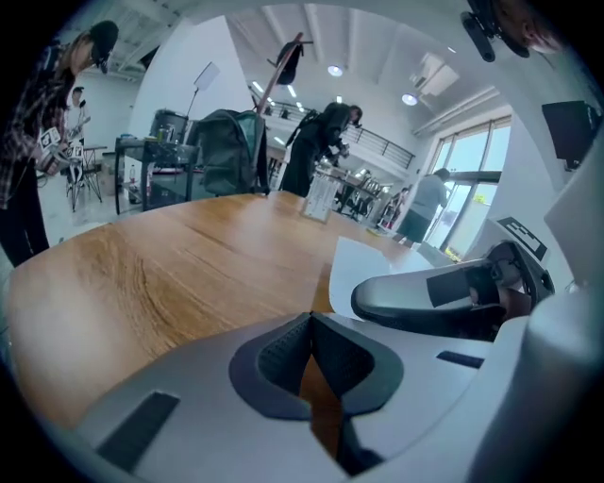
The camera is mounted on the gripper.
Taking depth into account, pixel (310, 271) and pixel (231, 305) are 0.12 m apart.
The distance between the lens and pixel (180, 280) is 0.11 m.
Pixel (426, 228) is at a depth of 1.53 m.
Along the camera's viewing axis, pixel (400, 163) is 4.94 m out.
